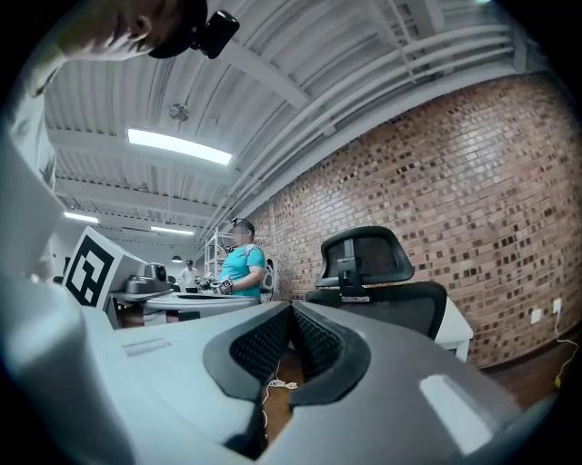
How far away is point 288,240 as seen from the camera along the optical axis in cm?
187.7

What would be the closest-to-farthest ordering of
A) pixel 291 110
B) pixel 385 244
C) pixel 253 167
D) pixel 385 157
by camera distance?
pixel 385 244
pixel 385 157
pixel 291 110
pixel 253 167

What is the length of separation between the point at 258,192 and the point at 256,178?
632mm

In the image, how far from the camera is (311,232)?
5.290 ft

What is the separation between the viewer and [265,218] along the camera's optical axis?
2.387 m

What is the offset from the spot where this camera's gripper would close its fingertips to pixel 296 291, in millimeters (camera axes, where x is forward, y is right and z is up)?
(1546, 58, -706)

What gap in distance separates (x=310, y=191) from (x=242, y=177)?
1.171 m

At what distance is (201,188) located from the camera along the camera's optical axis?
108.89 inches

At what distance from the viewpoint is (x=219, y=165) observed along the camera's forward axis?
2160 mm

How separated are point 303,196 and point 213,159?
1231mm

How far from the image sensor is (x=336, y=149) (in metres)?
1.489

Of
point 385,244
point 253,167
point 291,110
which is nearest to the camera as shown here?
point 385,244

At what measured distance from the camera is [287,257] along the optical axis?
1.846 meters

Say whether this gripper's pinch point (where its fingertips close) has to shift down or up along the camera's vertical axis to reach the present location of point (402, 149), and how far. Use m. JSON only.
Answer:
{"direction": "up", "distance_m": 0.817}

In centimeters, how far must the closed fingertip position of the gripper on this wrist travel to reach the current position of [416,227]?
122.8

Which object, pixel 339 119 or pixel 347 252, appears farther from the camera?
pixel 339 119

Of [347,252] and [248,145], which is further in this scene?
[248,145]

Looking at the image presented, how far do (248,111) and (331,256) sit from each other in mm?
2010

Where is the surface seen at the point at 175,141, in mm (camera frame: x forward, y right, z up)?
(1035, -1232, 968)

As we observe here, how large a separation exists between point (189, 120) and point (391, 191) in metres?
2.545

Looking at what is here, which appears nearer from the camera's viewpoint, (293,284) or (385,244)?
(385,244)

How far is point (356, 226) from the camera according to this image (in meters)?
1.230

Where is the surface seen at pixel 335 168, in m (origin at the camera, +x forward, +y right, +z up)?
(1.484, 0.504, 0.747)

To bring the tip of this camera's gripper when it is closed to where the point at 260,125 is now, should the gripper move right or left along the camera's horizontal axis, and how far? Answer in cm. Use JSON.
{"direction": "left", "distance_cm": 43.7}

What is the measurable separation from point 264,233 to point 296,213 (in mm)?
790

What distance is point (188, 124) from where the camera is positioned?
1341 millimetres

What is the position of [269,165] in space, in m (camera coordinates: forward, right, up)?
(1.857, -0.323, 0.962)
